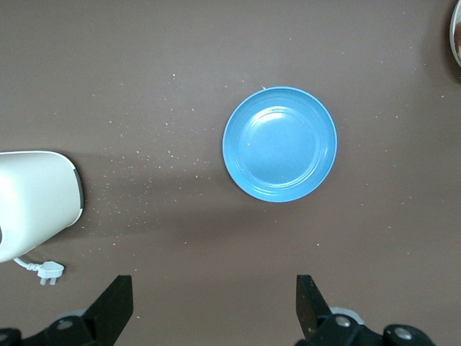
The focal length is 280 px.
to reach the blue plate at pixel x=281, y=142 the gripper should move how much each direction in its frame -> 9.5 cm right / 9.2 cm up / 34.1 cm forward.
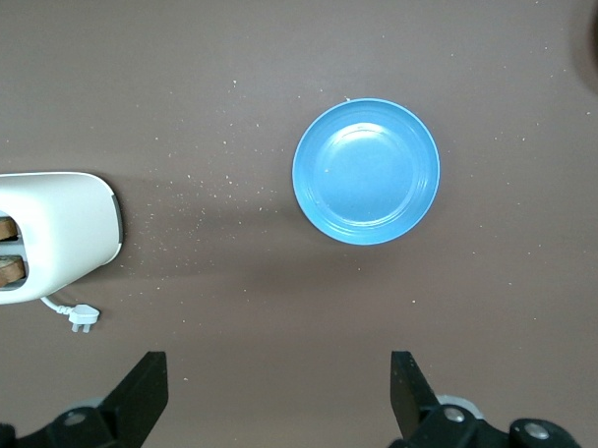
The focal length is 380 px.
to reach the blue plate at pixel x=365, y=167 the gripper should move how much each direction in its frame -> 9.4 cm right / 9.8 cm up / 37.6 cm forward.
